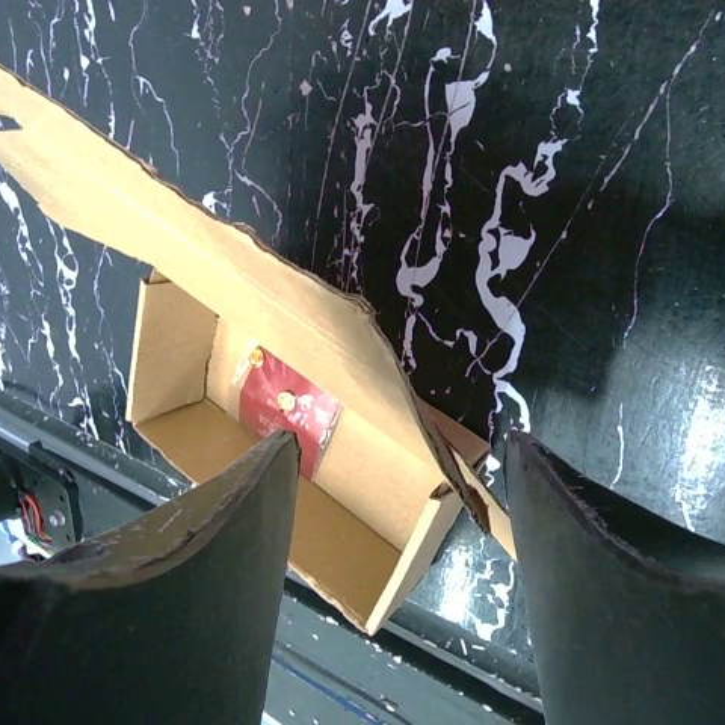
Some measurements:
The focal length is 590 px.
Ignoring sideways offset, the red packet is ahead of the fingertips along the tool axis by 12.0 cm.
